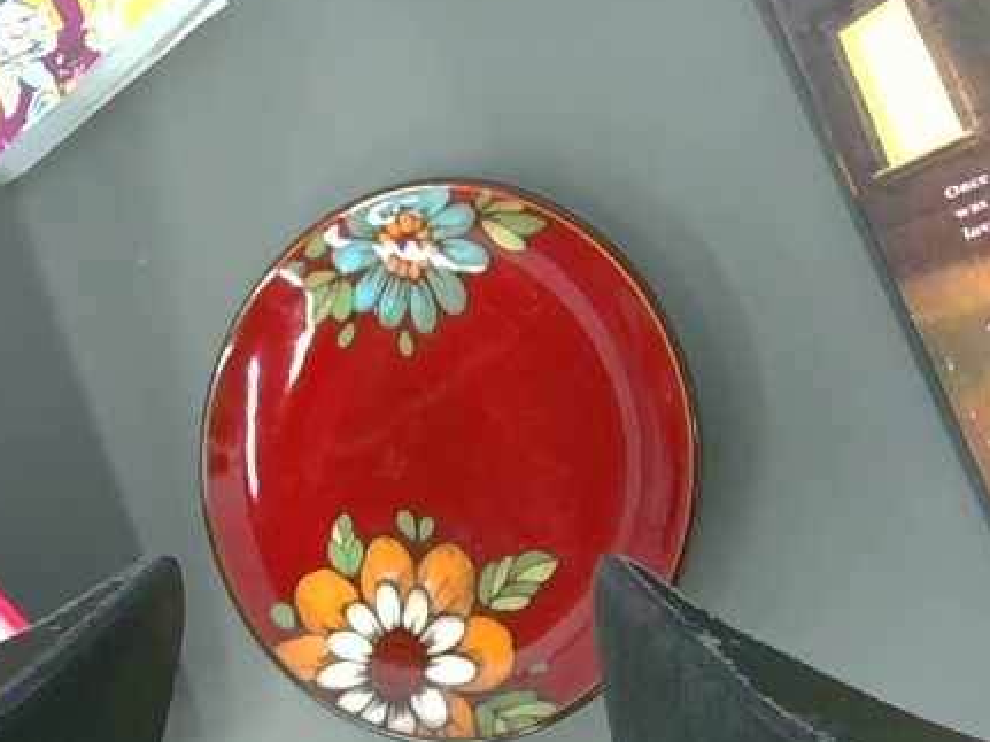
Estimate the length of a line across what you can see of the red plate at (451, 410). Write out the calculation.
True size ≈ 15.5 cm
Edges: (299, 683), (592, 235)
Size in the image = √((592 - 299)² + (683 - 235)²) = 535 px
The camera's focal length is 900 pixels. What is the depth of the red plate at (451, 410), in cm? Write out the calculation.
Distance from the camera = focal length × true size / size in the image = 900 × 15.5 / 535 = 26.1 cm
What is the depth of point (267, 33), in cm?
30.4
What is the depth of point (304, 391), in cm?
28.1
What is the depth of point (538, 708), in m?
0.24
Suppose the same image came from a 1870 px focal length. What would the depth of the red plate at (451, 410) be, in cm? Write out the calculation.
Distance from the camera = focal length × true size / size in the image = 1870 × 15.5 / 535 = 54.2 cm
